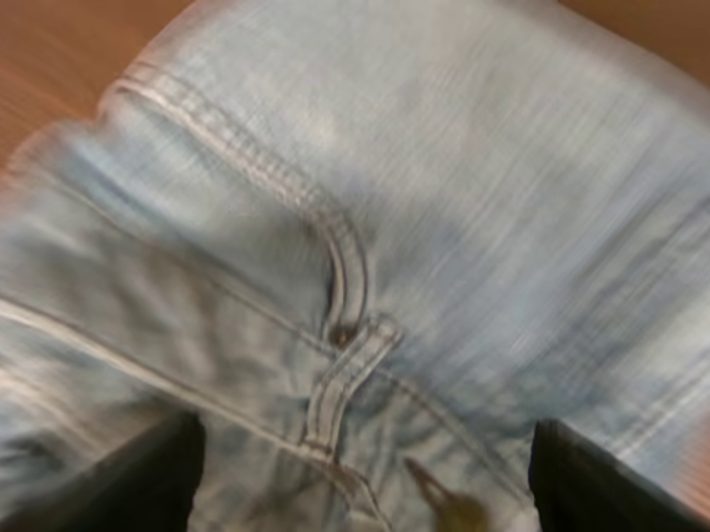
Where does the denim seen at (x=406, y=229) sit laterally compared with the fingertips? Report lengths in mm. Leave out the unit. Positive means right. +12
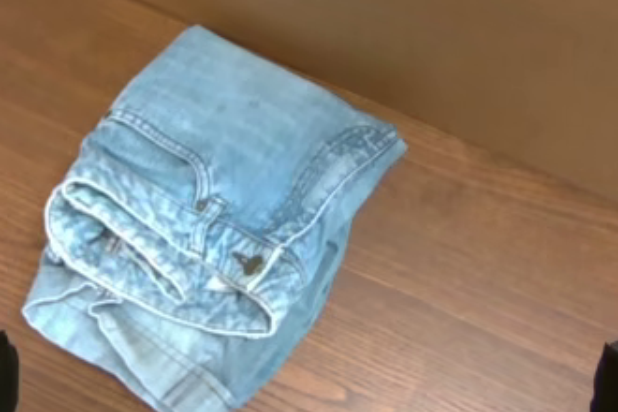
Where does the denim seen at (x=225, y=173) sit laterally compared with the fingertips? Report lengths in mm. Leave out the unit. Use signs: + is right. -66
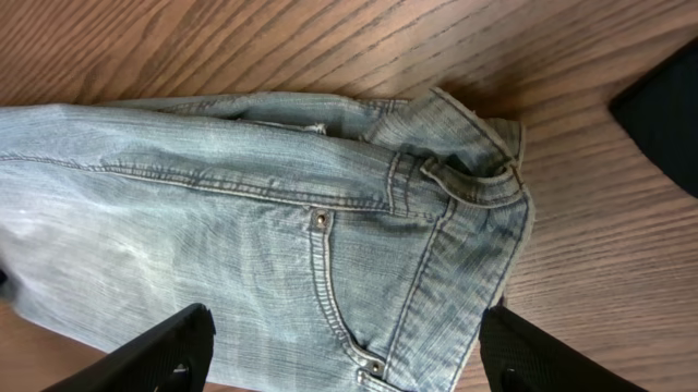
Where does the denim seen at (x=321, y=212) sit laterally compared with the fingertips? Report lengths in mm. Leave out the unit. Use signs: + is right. -15
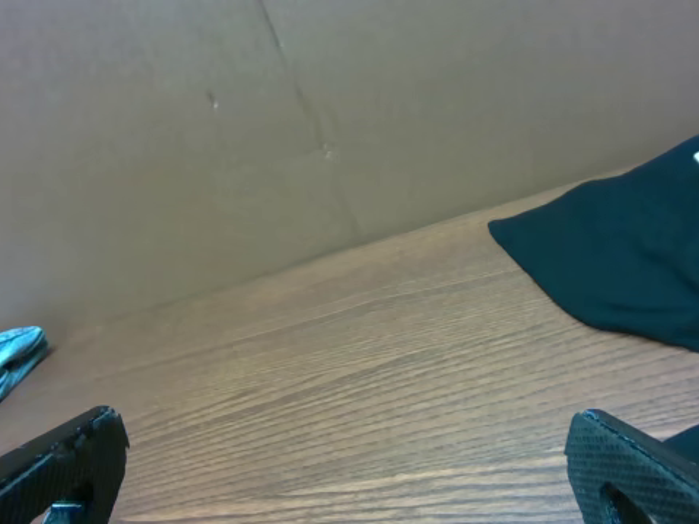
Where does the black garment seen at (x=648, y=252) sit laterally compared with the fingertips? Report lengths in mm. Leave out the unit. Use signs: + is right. +254
